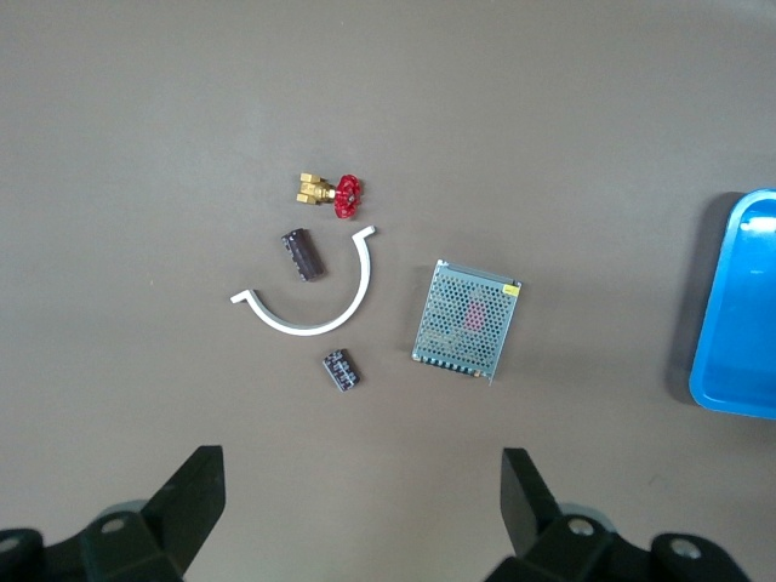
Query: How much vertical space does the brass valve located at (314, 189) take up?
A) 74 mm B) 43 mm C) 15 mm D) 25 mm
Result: B
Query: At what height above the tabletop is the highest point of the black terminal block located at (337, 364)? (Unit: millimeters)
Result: 21 mm
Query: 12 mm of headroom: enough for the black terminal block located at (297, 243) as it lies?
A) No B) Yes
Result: A
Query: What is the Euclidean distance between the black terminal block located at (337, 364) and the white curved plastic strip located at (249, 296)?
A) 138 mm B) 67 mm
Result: A
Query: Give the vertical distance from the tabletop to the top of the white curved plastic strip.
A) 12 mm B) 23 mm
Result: B
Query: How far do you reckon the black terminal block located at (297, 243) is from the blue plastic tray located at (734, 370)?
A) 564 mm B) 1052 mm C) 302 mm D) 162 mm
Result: A
